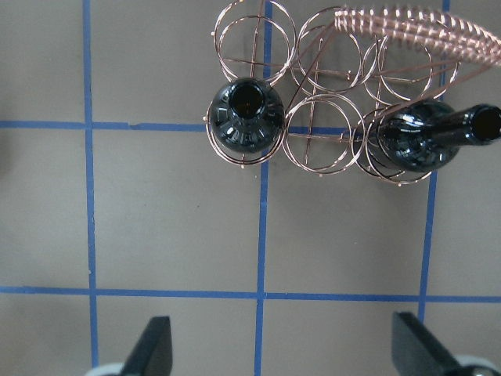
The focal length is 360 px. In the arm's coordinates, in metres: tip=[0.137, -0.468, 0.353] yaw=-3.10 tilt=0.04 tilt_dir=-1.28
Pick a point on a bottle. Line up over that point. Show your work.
Bottle: at (246, 121)
Where the gripper would land: (263, 214)
Error right in the picture: about -0.016 m
Error up in the picture: about 0.100 m
Picture right, in the arm's axes = (cos(yaw), sin(yaw)) = (cos(-3.10), sin(-3.10)) = (-0.999, -0.042)
Picture up, in the arm's axes = (-sin(yaw), cos(yaw)) = (0.042, -0.999)
Move = error right * picture right + error up * picture up = -0.016 * (-0.999, -0.042) + 0.100 * (0.042, -0.999) = (0.020, -0.099) m
New position = tip + move = (0.137, -0.468) + (0.020, -0.099) = (0.157, -0.567) m
Distance to move = sqrt(0.020^2 + (-0.099)^2) = 0.101 m
Lined up already (within 0.02 m)? 0.101 >= 0.02, so no
